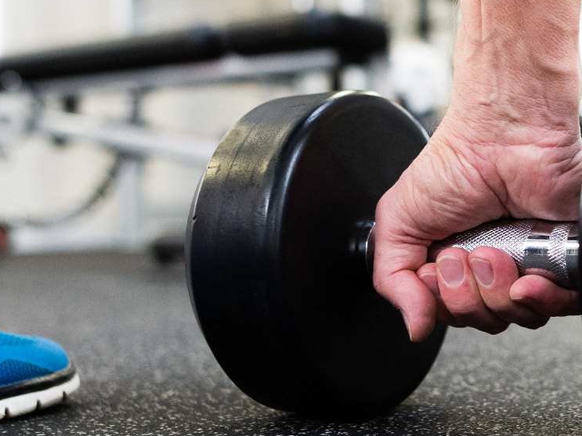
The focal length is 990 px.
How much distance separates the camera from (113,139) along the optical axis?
2705 mm

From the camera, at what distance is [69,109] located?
324 centimetres

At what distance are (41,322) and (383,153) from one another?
962mm

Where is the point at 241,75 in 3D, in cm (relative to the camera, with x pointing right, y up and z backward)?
(-12, 37, -261)

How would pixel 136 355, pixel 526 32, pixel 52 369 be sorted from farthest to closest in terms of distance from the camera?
pixel 136 355 > pixel 52 369 > pixel 526 32

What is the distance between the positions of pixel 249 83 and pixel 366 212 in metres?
2.14

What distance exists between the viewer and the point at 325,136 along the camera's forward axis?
682 millimetres

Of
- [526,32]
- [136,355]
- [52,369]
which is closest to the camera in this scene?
[526,32]

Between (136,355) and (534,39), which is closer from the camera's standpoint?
(534,39)

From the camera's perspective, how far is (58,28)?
15.3 feet

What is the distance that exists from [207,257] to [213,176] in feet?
0.19

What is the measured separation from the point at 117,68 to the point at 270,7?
3.05 meters

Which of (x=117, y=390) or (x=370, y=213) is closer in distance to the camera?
(x=370, y=213)

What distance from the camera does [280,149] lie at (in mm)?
663

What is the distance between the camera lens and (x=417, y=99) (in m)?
2.87

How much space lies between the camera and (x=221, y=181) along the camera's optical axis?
0.68 metres

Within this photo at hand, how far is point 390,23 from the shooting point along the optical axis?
2388 millimetres

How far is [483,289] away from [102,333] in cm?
87

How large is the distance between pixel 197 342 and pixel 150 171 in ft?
12.6

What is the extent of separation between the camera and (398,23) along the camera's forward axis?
5.82 metres

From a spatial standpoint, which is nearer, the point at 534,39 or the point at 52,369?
the point at 534,39

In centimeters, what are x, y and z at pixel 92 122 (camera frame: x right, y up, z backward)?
(-52, 26, -282)

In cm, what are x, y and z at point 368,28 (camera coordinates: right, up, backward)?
(18, 43, -227)
